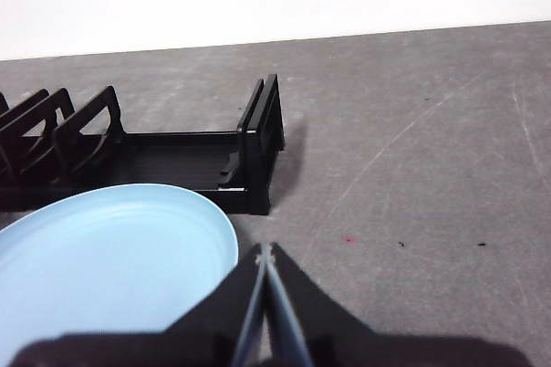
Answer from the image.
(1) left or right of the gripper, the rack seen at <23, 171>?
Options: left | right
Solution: left
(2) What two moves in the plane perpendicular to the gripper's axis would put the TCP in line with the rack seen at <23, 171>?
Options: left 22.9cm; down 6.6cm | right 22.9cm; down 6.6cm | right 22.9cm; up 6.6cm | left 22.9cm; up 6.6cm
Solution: left 22.9cm; down 6.6cm
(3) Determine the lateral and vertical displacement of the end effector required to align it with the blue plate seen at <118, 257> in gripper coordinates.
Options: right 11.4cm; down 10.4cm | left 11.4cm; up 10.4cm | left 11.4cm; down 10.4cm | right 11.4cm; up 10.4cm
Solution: left 11.4cm; down 10.4cm
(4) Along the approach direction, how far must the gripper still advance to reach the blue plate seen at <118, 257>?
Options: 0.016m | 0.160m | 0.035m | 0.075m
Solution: 0.160m
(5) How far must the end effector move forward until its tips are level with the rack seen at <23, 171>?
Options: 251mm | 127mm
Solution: 251mm
